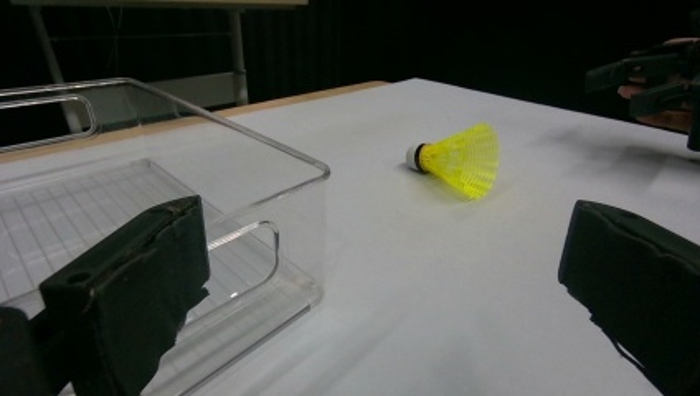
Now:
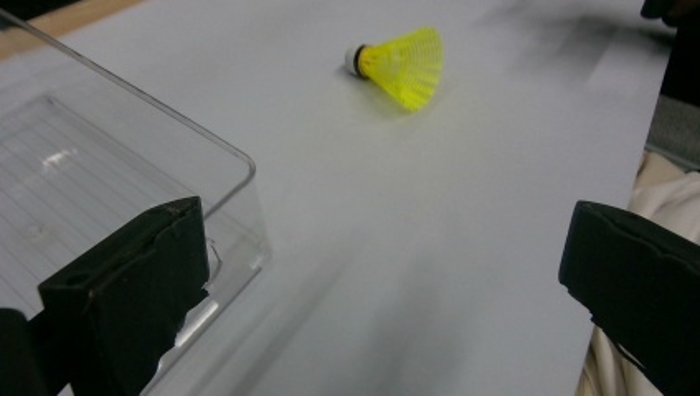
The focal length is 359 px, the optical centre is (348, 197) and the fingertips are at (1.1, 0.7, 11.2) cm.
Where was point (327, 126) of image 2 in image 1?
[387, 203]
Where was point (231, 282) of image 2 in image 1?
[277, 313]
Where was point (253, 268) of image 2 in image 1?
[301, 308]
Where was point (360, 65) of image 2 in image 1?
[421, 159]
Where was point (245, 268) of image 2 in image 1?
[293, 305]
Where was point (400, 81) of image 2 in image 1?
[458, 175]
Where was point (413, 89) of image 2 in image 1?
[471, 183]
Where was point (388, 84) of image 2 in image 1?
[447, 176]
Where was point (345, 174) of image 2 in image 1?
[404, 241]
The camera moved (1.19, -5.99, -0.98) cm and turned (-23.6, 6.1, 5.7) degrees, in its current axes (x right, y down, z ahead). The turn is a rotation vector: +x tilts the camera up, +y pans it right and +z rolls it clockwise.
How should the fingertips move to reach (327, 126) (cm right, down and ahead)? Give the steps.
Match in image 1: (387, 203)
Lens distortion: small
Without the rotation = (387, 203) rotated by (23.6, -6.1, -5.7) degrees = (342, 45)
Shift in y = 45 − 126 = -81 px
Pixels from centre = 45 − 197 = -152 px
Depth = (focal length × move down − pixels from centre × move ahead) ÷ shift = (359 × (-5.99) − (-152) × (-0.98)) ÷ (-81) = (-2150.41 − 148.96) ÷ (-81) = -2299.37 ÷ (-81) = 28.4 cm
Right of the camera = (x − centre x) × depth ÷ focal length = (327 − 348) × 28.4 ÷ 359 = -1.7 cm
Down from the camera = (y − centre y) × depth ÷ focal length = (126 − 197) × 28.4 ÷ 359 = -5.6 cm
From the fingertips = (right, down, depth) − fingertips = (-1.7, -5.6, 28.4) − (1.1, 0.7, 11.2) = (-2.8, -6.3, 17.2) cm
Between the fingers? no
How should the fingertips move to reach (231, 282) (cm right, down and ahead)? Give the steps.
Match in image 1: (277, 313)
Lens distortion: small
Without the rotation = (277, 313) rotated by (23.6, -6.1, -5.7) degrees = (245, 170)
Shift in y = 170 − 282 = -112 px
Pixels from centre = 170 − 197 = -27 px
Depth = (focal length × move down − pixels from centre × move ahead) ÷ shift = (359 × (-5.99) − (-27) × (-0.98)) ÷ (-112) = (-2150.41 − 26.46) ÷ (-112) = -2176.87 ÷ (-112) = 19.4 cm
Right of the camera = (x − centre x) × depth ÷ focal length = (231 − 348) × 19.4 ÷ 359 = -6.3 cm
Down from the camera = (y − centre y) × depth ÷ focal length = (282 − 197) × 19.4 ÷ 359 = 4.6 cm
From the fingertips = (right, down, depth) − fingertips = (-6.3, 4.6, 19.4) − (1.1, 0.7, 11.2) = (-7.4, 3.9, 8.2) cm
Between the fingers? no
